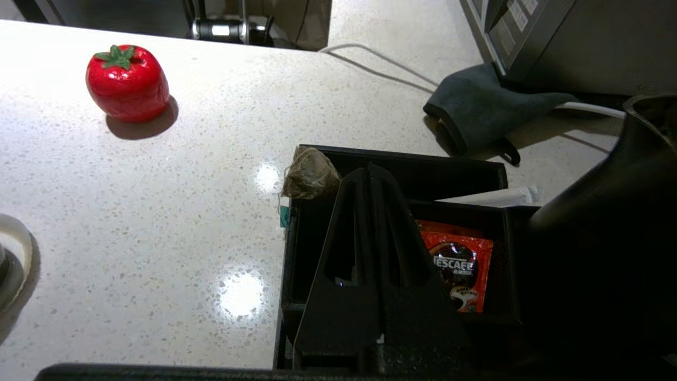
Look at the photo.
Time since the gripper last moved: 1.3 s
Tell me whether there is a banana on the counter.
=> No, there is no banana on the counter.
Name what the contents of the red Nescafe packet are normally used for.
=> making coffee
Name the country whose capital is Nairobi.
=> Nairobi is the capital of Kenya.
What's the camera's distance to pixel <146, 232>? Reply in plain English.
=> Its depth is about 30.9 cm.
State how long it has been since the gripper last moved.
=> 1.3 s
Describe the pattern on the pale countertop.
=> small scattered speckles
